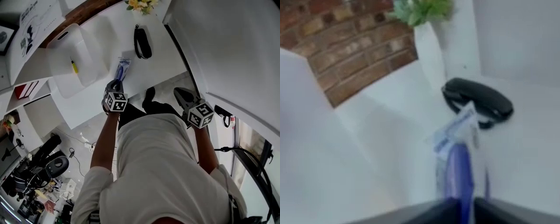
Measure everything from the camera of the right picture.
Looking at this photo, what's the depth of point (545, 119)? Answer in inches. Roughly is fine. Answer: 9 inches
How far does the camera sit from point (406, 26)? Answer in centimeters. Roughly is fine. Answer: 59 centimeters
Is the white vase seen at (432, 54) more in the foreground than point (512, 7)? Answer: No
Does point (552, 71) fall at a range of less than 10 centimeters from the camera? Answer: No
